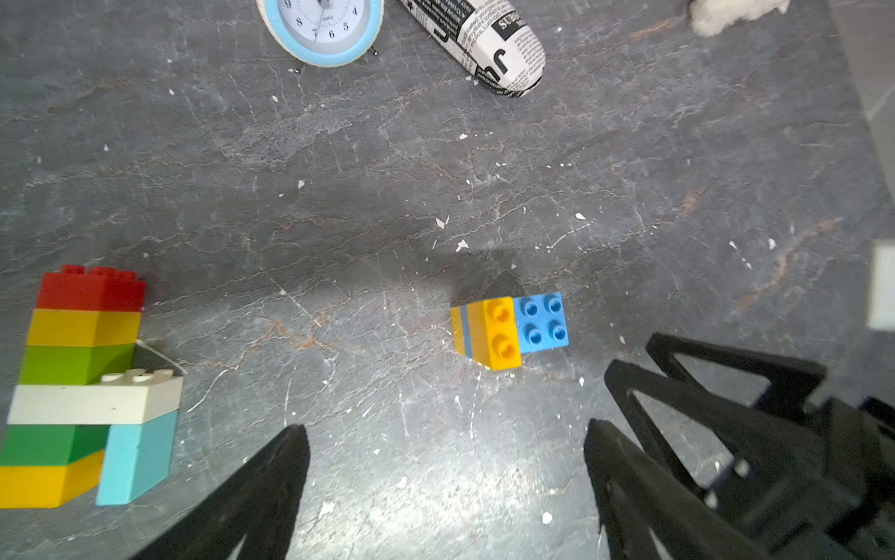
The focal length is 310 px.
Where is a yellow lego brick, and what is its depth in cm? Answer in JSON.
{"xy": [94, 325], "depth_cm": 17.8}
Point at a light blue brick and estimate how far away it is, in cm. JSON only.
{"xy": [138, 446], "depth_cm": 17.4}
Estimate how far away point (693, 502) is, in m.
0.064
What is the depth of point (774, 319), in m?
0.292
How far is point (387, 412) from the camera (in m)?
0.226
